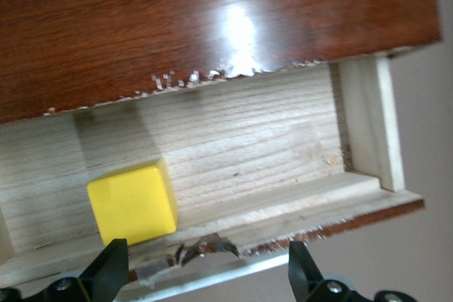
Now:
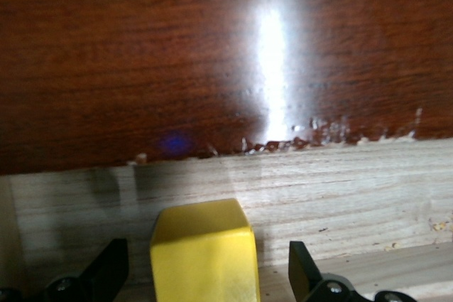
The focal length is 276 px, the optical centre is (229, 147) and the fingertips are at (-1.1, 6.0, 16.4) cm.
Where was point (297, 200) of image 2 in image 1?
[211, 153]
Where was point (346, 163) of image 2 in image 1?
[244, 120]
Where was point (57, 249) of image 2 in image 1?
[31, 213]
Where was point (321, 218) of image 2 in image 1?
[234, 165]
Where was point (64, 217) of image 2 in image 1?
[32, 187]
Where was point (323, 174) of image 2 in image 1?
[228, 131]
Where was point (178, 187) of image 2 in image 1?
[117, 154]
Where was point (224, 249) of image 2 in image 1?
[139, 182]
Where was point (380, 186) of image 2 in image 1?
[276, 135]
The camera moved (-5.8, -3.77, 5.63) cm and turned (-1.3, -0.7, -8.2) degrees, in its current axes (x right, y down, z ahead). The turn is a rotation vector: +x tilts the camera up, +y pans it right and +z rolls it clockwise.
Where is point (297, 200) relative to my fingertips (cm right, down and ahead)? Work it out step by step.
Same point in image 1: (211, 153)
Lens distortion: small
With the camera's turn undone = (211, 153) rotated by (1.3, 0.7, 8.2) degrees = (214, 144)
Parallax in x = 214 - 297 = -83 px
Pixels from centre = 214 - 229 = -15 px
Depth = (focal length * move right - pixels from centre * move ahead) / parallax = (276 * (-5.8) - (-15) * 5.63) / (-83) = (-1600.8 - (-84.45)) / (-83) = -1516.35 / (-83) = 18.3 cm
Right of the camera = (x - centre x) * depth / focal length = (297 - 229) * 18.3 / 276 = 4.5 cm
Down from the camera = (y - centre y) * depth / focal length = (200 - 147) * 18.3 / 276 = 3.5 cm
Offset = (right, down, depth) - fingertips = (4.5, 3.5, 18.3) - (-1.1, 6.0, 16.4) = (5.6, -2.5, 1.9) cm
Would the fingertips close on that exact spot? no
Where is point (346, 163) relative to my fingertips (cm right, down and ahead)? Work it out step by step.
Same point in image 1: (244, 120)
Lens distortion: small
With the camera's turn undone = (244, 120) rotated by (1.3, 0.7, 8.2) degrees = (252, 116)
Parallax in x = 252 - 346 = -94 px
Pixels from centre = 252 - 229 = 23 px
Depth = (focal length * move right - pixels from centre * move ahead) / parallax = (276 * (-5.8) - 23 * 5.63) / (-94) = (-1600.8 - 129.49) / (-94) = -1730.29 / (-94) = 18.4 cm
Right of the camera = (x - centre x) * depth / focal length = (346 - 229) * 18.4 / 276 = 7.8 cm
Down from the camera = (y - centre y) * depth / focal length = (163 - 147) * 18.4 / 276 = 1.1 cm
Offset = (right, down, depth) - fingertips = (7.8, 1.1, 18.4) - (-1.1, 6.0, 16.4) = (8.9, -4.9, 2.0) cm
Would the fingertips close on that exact spot? no
